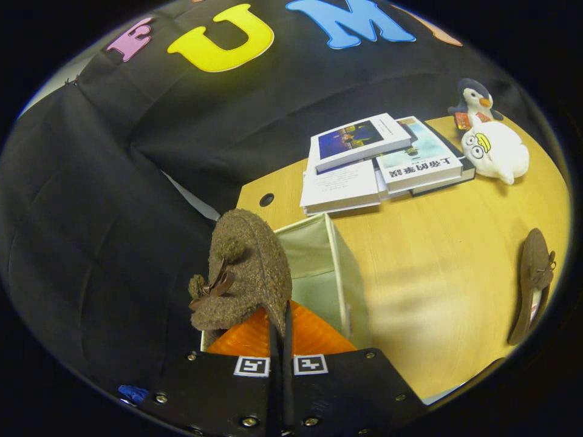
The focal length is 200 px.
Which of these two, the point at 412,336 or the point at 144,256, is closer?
the point at 412,336

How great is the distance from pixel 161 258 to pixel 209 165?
0.462 m

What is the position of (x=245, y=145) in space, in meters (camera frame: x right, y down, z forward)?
(-0.165, -0.310, 0.674)

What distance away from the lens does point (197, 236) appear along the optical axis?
0.793m

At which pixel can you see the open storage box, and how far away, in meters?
(339, 273), 0.181 meters

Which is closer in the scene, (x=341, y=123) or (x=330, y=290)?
(x=330, y=290)

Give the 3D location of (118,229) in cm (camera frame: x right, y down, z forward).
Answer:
(-60.9, 3.5, 50.6)

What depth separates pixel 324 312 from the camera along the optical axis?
0.308 meters

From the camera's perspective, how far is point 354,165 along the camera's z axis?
40.4 centimetres

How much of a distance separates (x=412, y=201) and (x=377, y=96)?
0.445 meters

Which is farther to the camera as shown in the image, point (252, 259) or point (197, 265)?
point (197, 265)

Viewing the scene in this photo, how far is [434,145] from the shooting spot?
31.8 cm

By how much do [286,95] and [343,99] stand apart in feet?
0.601

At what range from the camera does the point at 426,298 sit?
23.6 cm

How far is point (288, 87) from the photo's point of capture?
495 millimetres

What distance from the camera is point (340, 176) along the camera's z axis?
1.322 feet

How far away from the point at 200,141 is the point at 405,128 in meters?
0.678

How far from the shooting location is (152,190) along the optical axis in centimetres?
65.9
